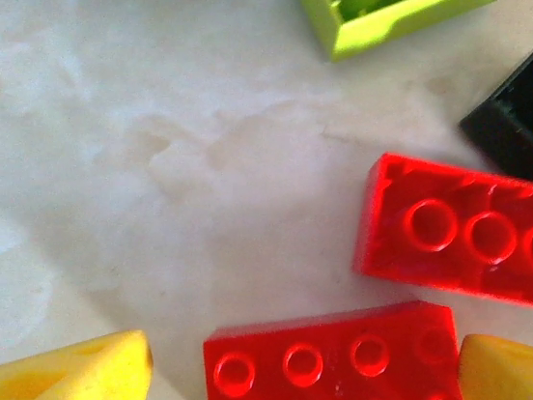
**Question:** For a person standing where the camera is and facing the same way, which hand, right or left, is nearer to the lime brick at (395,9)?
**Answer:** right

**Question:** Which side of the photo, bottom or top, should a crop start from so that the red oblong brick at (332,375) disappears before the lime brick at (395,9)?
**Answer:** bottom

